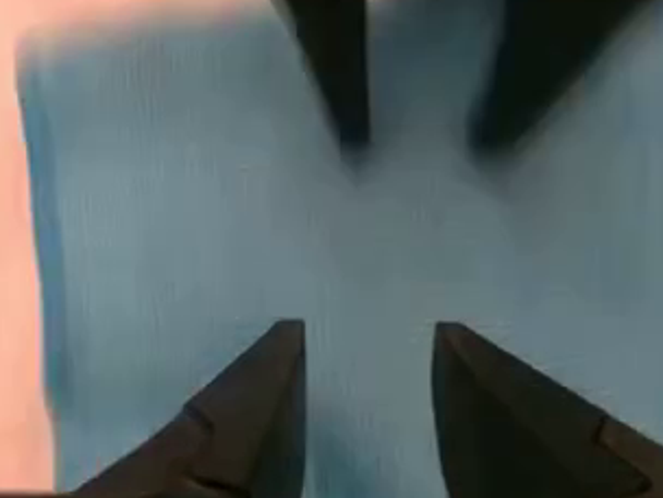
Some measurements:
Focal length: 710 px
From the viewpoint of this photo, the spot at pixel 339,291 is 15cm away.
Judging by eye, the spot at pixel 103,346 is 16cm from the camera.
Measured point to point, the spot at pixel 73,453 and the spot at pixel 339,291 are 7cm apart.
The segment joining the spot at pixel 103,346 and the spot at pixel 531,202 has a length of 10cm.
Judging by eye, the spot at pixel 461,313 is 15cm from the camera.
Relative to the camera, the spot at pixel 659,31 sits at a depth of 16cm.
Between the spot at pixel 171,29 and the spot at pixel 531,202, the one that lies farther from the camera is the spot at pixel 171,29.
